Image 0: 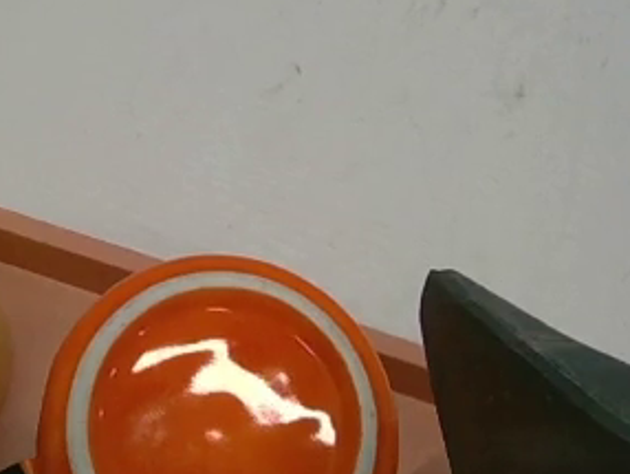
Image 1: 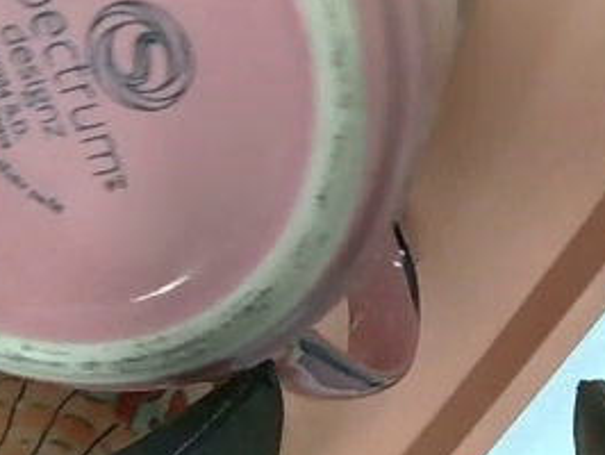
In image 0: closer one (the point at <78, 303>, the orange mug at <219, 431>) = the orange mug at <219, 431>
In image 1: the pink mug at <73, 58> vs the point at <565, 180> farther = the point at <565, 180>
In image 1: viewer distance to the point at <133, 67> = 4.3 inches
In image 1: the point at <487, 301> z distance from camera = 9.0 inches
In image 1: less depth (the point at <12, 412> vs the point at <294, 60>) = the point at <294, 60>
